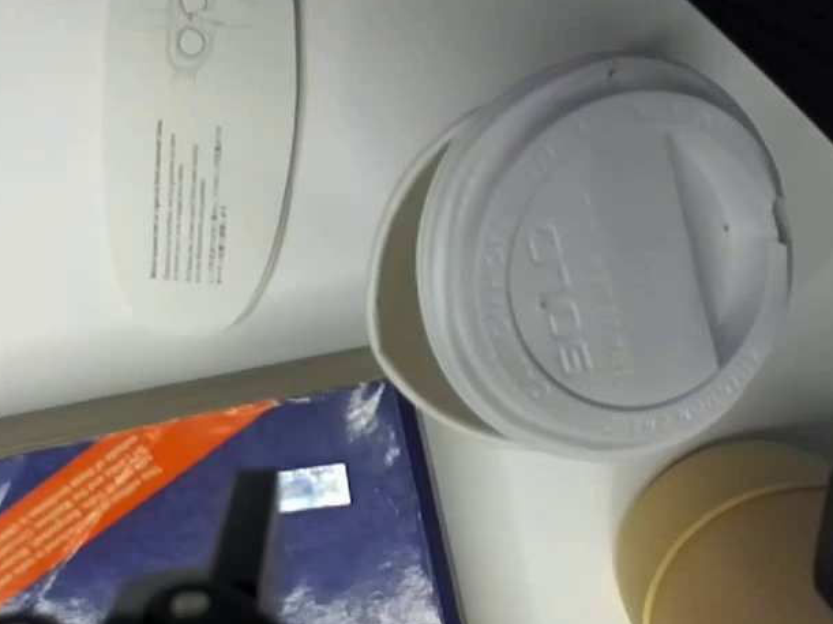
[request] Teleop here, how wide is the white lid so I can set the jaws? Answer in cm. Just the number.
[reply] 8.4
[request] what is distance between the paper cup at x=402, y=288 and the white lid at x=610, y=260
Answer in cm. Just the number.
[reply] 4.8
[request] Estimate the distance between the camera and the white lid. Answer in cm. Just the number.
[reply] 21.4
